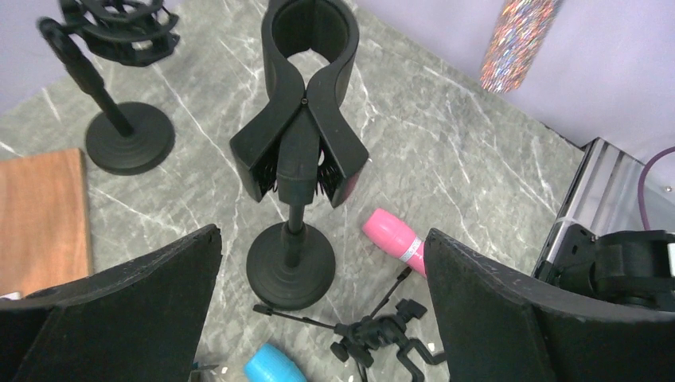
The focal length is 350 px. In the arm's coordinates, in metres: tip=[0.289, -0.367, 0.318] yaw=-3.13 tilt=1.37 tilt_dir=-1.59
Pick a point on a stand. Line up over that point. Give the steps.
Stand: at (290, 267)
Where the gripper would land: (295, 319)
Offset right in the image ≈ -0.009 m
Offset up in the image ≈ 0.057 m
Image right, in the arm's axes = (cos(yaw), sin(yaw)) = (cos(-3.13), sin(-3.13)) = (-1.000, -0.012)
Image up, in the arm's axes = (-sin(yaw), cos(yaw)) = (0.012, -1.000)
Move = offset right · image right + offset up · image up = -0.009 · (-1.000, -0.012) + 0.057 · (0.012, -1.000) = (0.010, -0.057) m
Goal = tip + move = (0.289, -0.367) + (0.010, -0.057) = (0.299, -0.424) m
Distance to move = √(0.010² + (-0.057)²) = 0.058 m
Lined up before the move (within 0.02 m)? 0.058 ≥ 0.02, so no
